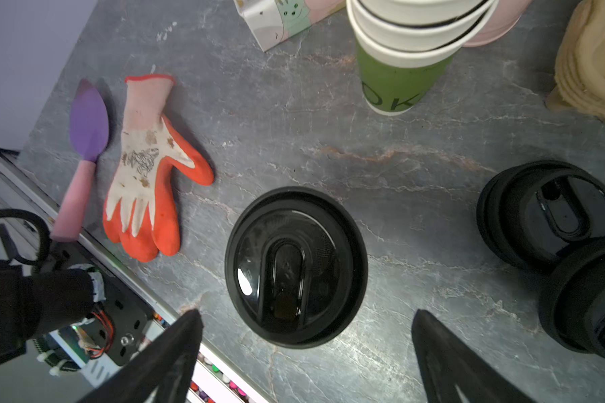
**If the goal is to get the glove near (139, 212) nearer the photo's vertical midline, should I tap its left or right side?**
Left.

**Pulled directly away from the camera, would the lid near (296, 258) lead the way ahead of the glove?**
No.

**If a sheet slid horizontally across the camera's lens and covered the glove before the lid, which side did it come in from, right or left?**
Left.

